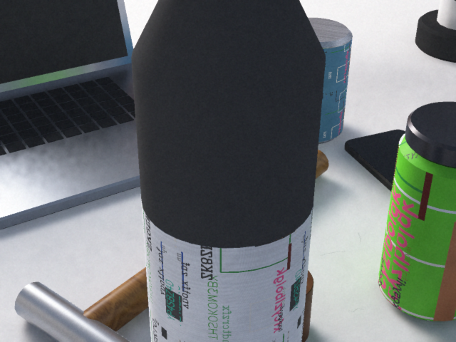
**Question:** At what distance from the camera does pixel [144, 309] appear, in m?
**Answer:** 0.50 metres

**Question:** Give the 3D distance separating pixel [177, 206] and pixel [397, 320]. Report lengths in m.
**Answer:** 0.25 metres

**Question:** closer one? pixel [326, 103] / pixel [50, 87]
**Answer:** pixel [326, 103]

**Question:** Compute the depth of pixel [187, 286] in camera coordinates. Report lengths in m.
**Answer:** 0.35 metres

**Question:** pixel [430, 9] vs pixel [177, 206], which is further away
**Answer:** pixel [430, 9]

